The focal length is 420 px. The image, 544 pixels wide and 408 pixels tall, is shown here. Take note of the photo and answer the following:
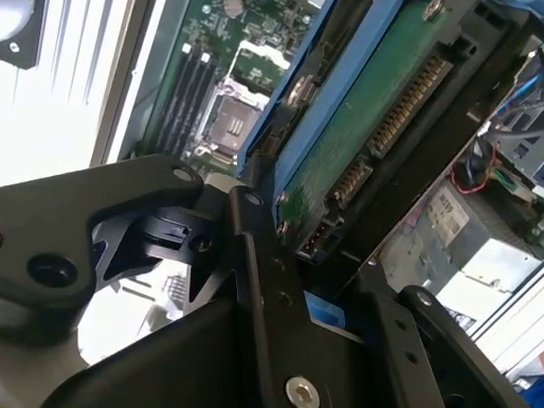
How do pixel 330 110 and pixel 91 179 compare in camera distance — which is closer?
pixel 91 179

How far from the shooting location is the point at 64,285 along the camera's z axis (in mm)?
68

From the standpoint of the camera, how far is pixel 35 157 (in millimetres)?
546

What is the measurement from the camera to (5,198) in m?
0.074

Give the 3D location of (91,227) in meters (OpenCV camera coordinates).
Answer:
(-0.034, 0.004, 0.079)

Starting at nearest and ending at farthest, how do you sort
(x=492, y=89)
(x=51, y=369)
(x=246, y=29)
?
(x=51, y=369) → (x=492, y=89) → (x=246, y=29)

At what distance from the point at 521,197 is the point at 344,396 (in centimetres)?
42.7

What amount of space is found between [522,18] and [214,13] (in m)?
0.400

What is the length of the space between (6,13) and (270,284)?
0.480m

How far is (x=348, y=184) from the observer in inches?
4.16

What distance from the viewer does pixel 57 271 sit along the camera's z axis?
7.0 cm

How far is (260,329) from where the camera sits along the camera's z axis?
74 millimetres

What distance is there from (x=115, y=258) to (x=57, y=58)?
1.557 feet

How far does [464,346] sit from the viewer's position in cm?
10.3

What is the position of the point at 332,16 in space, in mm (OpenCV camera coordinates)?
(22, -67, 149)

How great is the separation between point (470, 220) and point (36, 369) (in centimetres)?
42.2

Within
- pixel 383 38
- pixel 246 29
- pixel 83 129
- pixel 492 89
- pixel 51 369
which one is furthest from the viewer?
pixel 83 129

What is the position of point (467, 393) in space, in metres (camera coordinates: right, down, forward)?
(0.045, 0.044, 0.095)

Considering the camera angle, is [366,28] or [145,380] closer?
[145,380]

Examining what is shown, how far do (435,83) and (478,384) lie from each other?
0.223ft

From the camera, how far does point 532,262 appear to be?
1.279ft

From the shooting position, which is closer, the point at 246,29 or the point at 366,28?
the point at 366,28

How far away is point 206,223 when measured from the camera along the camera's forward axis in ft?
0.347
